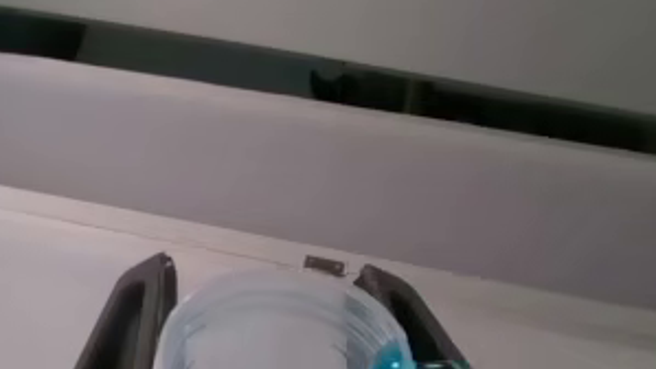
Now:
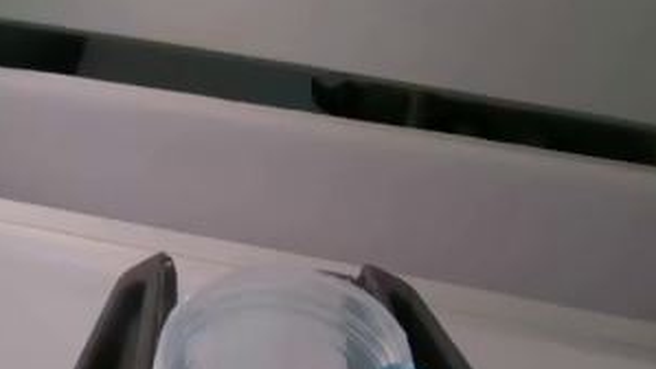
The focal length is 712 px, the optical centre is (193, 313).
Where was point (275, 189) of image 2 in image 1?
[269, 177]
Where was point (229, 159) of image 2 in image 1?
[222, 145]
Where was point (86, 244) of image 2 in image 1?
[82, 231]
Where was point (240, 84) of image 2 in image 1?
[235, 72]
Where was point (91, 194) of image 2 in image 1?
[83, 181]
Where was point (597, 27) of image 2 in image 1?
[596, 16]
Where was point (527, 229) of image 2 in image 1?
[523, 218]
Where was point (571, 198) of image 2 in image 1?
[567, 187]
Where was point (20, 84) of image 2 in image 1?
[12, 68]
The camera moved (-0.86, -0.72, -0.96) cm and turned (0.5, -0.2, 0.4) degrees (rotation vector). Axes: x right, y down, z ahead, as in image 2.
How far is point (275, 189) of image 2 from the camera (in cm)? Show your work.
Same point in image 1: (269, 177)
Lens distortion: small
Without the rotation = (269, 177) rotated by (-0.5, 0.2, -0.4) degrees = (270, 183)
Parallax in y = 183 − 189 = -6 px, too small to triangulate
Estimated depth ≈ 103.6 cm
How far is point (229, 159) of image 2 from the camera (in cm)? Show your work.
Same point in image 1: (222, 145)
Lens distortion: small
Without the rotation = (222, 145) rotated by (-0.5, 0.2, -0.4) degrees = (223, 151)
Parallax in y = 151 − 159 = -8 px, too small to triangulate
Estimated depth ≈ 103.3 cm
